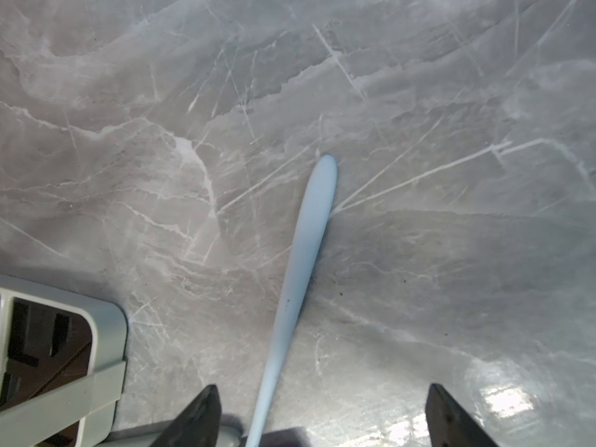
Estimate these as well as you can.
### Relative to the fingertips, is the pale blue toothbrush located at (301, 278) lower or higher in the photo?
In the photo, the pale blue toothbrush located at (301, 278) appears higher than the fingertips.

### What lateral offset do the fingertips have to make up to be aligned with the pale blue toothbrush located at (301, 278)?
Probably 1.3 cm to the left.

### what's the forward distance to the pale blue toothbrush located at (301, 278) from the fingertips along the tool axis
About 6.4 cm, forward only.

